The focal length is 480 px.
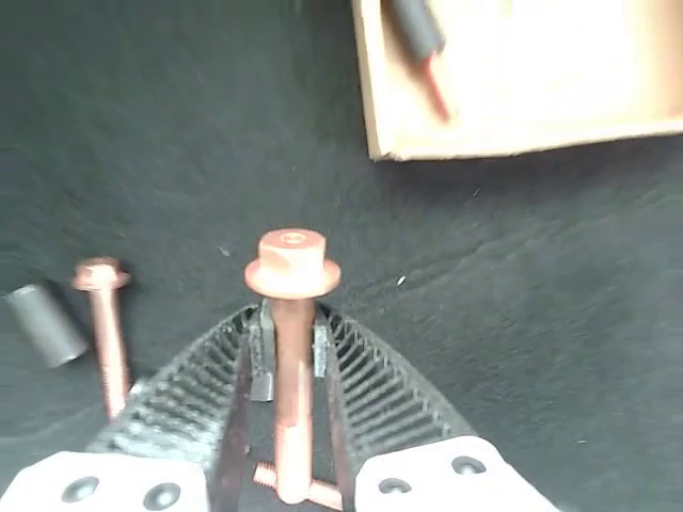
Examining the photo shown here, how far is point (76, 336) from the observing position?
204 mm

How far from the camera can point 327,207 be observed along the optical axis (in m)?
0.206

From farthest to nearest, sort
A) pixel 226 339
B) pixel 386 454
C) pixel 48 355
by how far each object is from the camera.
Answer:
1. pixel 48 355
2. pixel 226 339
3. pixel 386 454

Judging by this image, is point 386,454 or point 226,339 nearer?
point 386,454

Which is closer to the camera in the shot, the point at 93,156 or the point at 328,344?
the point at 328,344

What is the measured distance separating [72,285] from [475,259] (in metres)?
0.173

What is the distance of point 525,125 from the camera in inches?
7.90

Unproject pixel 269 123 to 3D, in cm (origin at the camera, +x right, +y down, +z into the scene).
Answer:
(-2.6, -5.2, 19.9)

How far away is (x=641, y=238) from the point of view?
0.214 m

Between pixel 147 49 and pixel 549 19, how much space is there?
16.0 centimetres

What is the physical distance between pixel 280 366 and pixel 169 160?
0.113 metres

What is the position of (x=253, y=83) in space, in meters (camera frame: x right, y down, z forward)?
(-0.032, -0.067, 0.196)

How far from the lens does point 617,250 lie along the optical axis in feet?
0.704

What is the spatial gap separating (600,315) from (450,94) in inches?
4.72

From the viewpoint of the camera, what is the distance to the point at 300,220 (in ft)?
0.678

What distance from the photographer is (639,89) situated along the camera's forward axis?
0.201 meters

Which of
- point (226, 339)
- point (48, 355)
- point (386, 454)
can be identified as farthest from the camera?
point (48, 355)

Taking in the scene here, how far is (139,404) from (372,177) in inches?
5.50

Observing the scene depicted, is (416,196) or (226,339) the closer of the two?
(226,339)

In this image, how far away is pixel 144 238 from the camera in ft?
0.672

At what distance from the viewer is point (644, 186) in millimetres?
210

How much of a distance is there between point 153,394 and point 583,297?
0.631 feet

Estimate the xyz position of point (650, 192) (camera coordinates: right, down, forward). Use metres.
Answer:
(0.138, -0.025, 0.211)
